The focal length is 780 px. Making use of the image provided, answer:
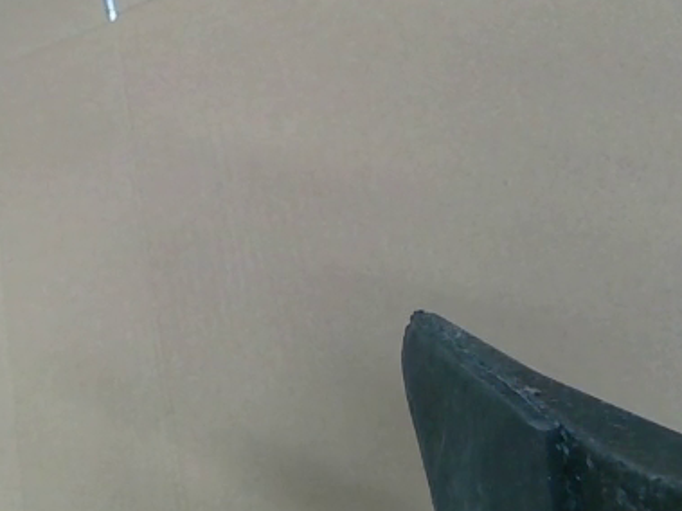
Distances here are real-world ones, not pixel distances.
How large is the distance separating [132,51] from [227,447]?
142 millimetres

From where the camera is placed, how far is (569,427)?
0.306 feet

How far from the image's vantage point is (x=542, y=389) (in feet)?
0.351

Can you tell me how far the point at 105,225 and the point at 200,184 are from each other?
3.8 cm

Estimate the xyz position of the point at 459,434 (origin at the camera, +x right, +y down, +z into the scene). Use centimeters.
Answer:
(1.7, 2.7, 12.2)

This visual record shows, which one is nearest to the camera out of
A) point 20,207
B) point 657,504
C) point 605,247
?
point 657,504

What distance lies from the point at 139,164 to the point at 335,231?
0.244 ft

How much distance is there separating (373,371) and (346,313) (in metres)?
0.018

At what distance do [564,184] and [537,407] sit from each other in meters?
0.134

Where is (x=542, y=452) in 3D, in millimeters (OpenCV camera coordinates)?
(22, 22, 93)

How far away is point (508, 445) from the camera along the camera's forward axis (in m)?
0.103

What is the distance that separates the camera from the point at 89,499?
242 mm

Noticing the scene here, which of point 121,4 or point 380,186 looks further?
point 121,4

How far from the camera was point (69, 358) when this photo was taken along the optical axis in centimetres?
25.3

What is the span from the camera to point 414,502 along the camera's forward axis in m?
0.217

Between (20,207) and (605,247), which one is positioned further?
(20,207)

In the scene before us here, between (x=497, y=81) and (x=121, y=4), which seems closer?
(x=497, y=81)

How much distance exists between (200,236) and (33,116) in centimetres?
8.8

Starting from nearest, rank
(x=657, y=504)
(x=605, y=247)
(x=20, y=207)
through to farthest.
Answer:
(x=657, y=504)
(x=605, y=247)
(x=20, y=207)

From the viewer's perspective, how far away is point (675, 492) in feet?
0.230

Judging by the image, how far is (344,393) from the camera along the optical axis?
22.7 centimetres

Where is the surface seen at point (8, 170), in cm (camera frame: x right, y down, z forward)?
(-12.4, -3.2, 27.6)

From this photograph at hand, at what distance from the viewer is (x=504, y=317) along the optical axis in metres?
0.220
